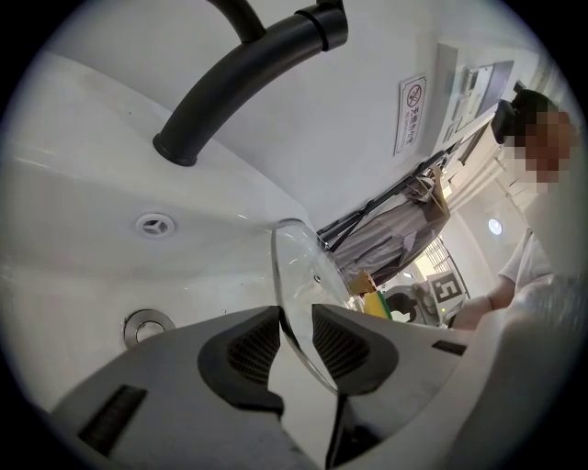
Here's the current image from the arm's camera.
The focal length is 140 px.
In terms of distance to the camera, between point x=306, y=175 and point x=408, y=236 the larger belongs to point x=408, y=236.
Behind point x=254, y=242, at a greater camera distance, sits point x=283, y=199, by 94 mm.
Comparing how far point x=417, y=300 and point x=243, y=251 are from the camera, the farther is point x=417, y=300.
The distance separating point x=417, y=300 and point x=283, y=199 is roughly 363 mm.
The z-distance from the camera to point x=247, y=169 is 199 mm.
